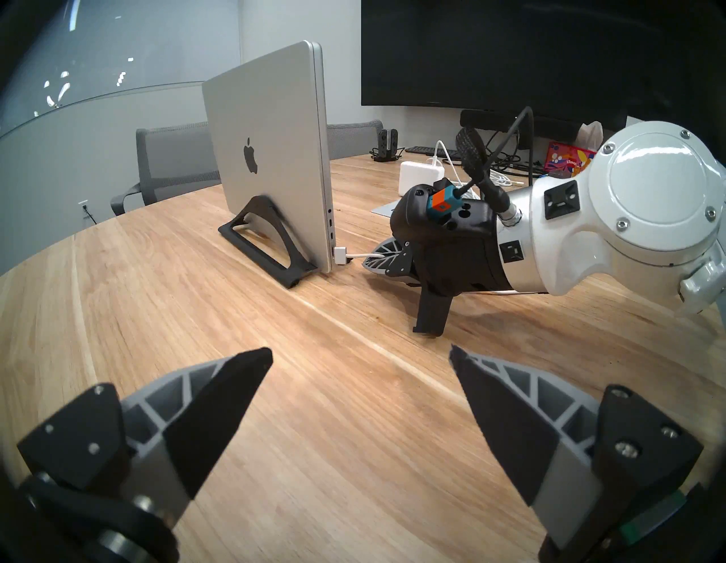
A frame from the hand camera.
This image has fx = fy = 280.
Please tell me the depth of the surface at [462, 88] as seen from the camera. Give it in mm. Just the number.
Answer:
1027
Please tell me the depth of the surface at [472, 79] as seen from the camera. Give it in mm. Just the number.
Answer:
989
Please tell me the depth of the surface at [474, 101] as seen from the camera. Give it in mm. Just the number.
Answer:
1023
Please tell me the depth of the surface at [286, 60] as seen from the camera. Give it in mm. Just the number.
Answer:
217
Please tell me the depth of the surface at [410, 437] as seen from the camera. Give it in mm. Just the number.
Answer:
170
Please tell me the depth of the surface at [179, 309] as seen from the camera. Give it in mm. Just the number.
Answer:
277
